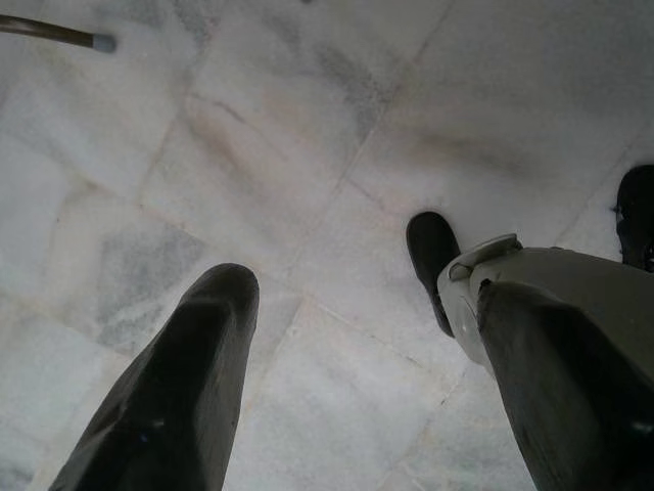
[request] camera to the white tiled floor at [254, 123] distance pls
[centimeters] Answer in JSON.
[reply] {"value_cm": 64}
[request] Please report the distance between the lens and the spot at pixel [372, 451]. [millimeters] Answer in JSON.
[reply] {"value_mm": 683}
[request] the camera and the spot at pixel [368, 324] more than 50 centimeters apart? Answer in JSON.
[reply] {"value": true}
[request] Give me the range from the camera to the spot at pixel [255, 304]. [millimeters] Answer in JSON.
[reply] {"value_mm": 101}
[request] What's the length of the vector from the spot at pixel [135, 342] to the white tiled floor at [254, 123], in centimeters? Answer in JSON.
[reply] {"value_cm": 42}
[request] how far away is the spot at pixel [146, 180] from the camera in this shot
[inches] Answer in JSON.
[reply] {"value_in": 27}
